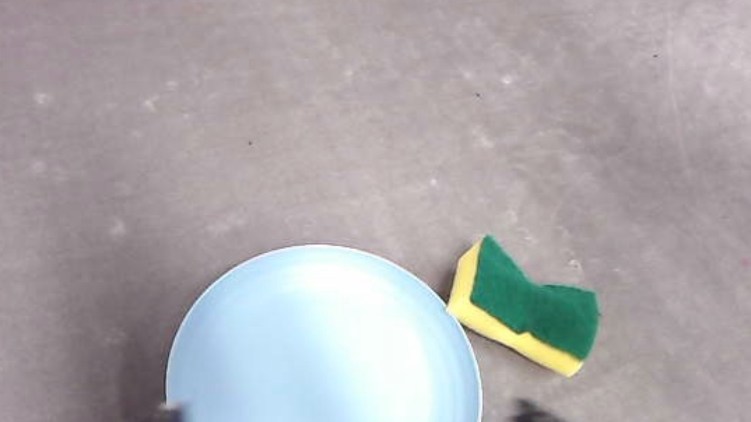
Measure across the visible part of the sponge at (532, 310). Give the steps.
True span ≈ 10.2 cm
Edge pixels: (458, 270), (592, 343)
Span in pixels = √((592 - 458)² + (343 - 270)²) = 153 px
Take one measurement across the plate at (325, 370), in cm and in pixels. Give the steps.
True span ≈ 20.0 cm
Edge pixels: (167, 394), (480, 394)
Span in pixels = 480 - 167 = 313 px
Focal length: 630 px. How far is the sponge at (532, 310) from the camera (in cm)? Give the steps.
Distance from the camera = focal length × true span / span in pixels = 630 × 10.2 / 153 = 42.0 cm
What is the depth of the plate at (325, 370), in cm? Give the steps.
Distance from the camera = focal length × true span / span in pixels = 630 × 20.0 / 313 = 40.3 cm
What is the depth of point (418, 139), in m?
0.56
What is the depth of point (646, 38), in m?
0.69
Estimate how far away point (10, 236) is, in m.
0.45
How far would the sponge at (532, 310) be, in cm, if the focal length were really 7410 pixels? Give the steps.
Distance from the camera = focal length × true span / span in pixels = 7410 × 10.2 / 153 = 494.0 cm
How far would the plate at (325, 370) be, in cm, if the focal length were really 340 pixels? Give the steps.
Distance from the camera = focal length × true span / span in pixels = 340 × 20.0 / 313 = 21.7 cm
